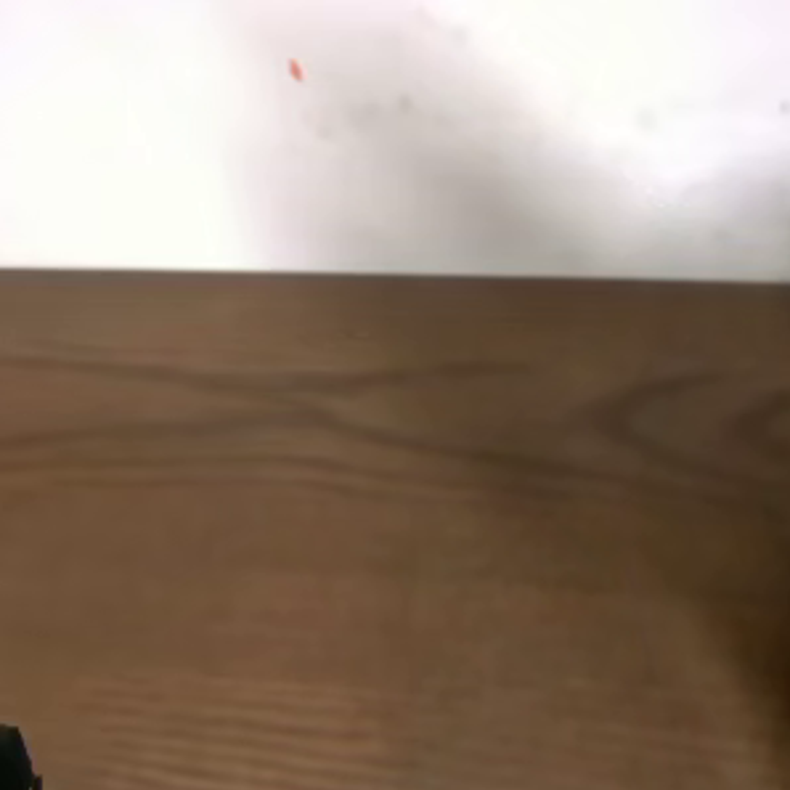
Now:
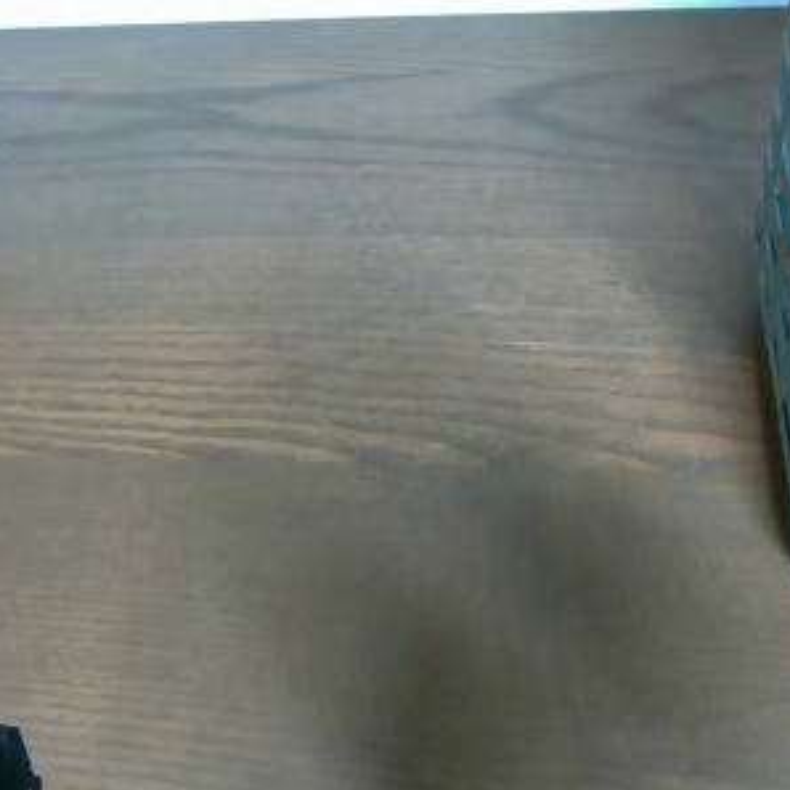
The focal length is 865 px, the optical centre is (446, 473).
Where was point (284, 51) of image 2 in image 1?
[376, 326]
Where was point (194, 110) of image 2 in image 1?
[291, 402]
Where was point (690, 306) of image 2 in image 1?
[776, 693]
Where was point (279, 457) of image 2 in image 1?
out of view
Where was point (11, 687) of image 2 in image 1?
out of view
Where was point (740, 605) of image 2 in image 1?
out of view
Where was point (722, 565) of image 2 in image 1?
out of view
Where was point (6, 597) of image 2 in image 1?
out of view
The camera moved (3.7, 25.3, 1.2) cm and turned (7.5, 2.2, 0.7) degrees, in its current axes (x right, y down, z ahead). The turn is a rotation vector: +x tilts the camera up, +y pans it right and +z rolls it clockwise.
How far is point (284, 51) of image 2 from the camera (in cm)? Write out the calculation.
In image 1: (376, 326)
Lens distortion: small
With the camera's turn undone = (376, 326) rotated by (-7.5, -2.2, -0.7) degrees = (342, 441)
Disparity in y = 441 - 51 = 390 px
Pixels from centre = 441 - 473 = -32 px
Depth = (focal length * move down - pixels from centre * move ahead) / disparity = (865 * 25.3 - (-32) * 1.2) / 390 = (21884.5 - (-38.4)) / 390 = 21922.9 / 390 = 56.2 cm
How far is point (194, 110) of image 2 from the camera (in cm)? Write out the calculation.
In image 1: (291, 402)
Lens distortion: small
With the camera's turn undone = (291, 402) rotated by (-7.5, -2.2, -0.7) degrees = (257, 517)
Disparity in y = 517 - 110 = 407 px
Pixels from centre = 517 - 473 = 44 px
Depth = (focal length * move down - pixels from centre * move ahead) / disparity = (865 * 25.3 - 44 * 1.2) / 407 = (21884.5 - 52.8) / 407 = 21831.7 / 407 = 53.6 cm
